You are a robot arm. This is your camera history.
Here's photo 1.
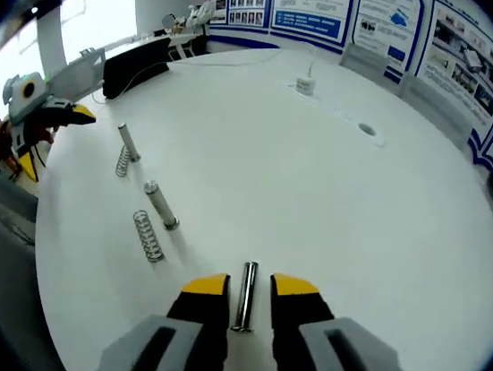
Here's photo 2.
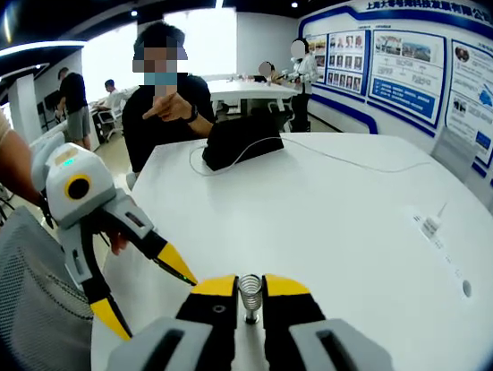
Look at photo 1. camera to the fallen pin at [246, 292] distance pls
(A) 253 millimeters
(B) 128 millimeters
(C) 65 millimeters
(B) 128 millimeters

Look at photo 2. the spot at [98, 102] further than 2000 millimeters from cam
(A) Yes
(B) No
(A) Yes

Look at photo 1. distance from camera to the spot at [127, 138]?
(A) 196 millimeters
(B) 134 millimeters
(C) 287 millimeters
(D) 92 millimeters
(A) 196 millimeters

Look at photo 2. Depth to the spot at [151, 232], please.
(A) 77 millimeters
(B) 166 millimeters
(B) 166 millimeters

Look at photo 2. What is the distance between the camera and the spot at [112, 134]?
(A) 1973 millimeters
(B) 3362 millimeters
(B) 3362 millimeters

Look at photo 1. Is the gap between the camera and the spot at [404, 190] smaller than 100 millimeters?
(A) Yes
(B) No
(B) No

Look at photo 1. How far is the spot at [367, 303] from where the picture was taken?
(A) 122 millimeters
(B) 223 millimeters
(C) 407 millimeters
(A) 122 millimeters

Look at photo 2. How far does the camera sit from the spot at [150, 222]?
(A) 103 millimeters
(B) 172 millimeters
(B) 172 millimeters

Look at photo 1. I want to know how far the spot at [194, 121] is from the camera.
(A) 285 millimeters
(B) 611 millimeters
(A) 285 millimeters

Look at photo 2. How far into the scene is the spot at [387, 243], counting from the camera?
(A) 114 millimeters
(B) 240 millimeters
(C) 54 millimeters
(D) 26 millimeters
(B) 240 millimeters

